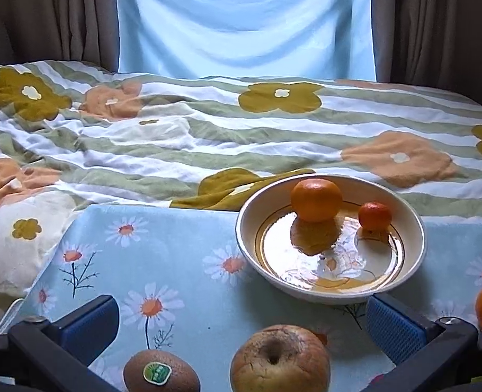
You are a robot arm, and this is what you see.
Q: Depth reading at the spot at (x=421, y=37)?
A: 136.0 centimetres.
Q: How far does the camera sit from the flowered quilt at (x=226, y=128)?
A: 110.4 centimetres.
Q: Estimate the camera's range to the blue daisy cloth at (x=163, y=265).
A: 41.7 centimetres.
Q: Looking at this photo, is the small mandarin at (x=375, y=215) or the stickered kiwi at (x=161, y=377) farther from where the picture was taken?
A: The small mandarin.
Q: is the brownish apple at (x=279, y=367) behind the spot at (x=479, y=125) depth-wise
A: No.
